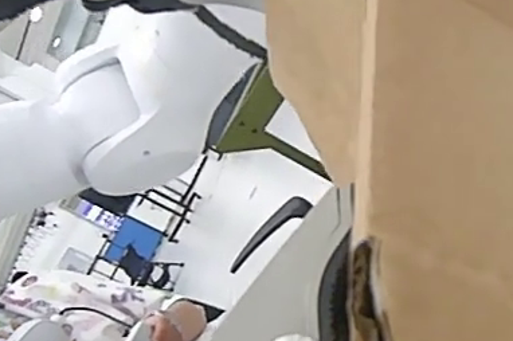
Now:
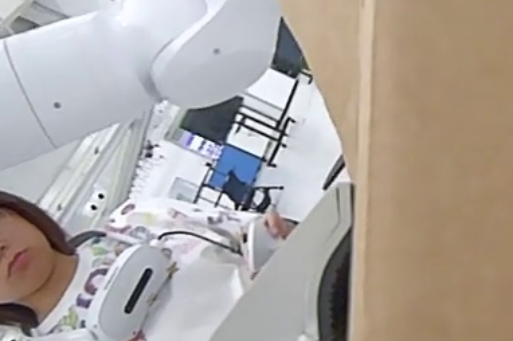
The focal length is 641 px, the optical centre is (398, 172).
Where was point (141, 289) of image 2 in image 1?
out of view
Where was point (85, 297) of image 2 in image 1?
out of view
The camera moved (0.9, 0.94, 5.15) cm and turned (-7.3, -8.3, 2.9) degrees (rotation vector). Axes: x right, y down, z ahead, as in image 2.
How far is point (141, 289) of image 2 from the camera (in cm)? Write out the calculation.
Same point in image 1: out of view, so can't triangulate
Depth by eye ≈ 90.2 cm
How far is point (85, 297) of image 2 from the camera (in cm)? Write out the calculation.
Same point in image 1: out of view, so can't triangulate
Depth by eye ≈ 91.1 cm
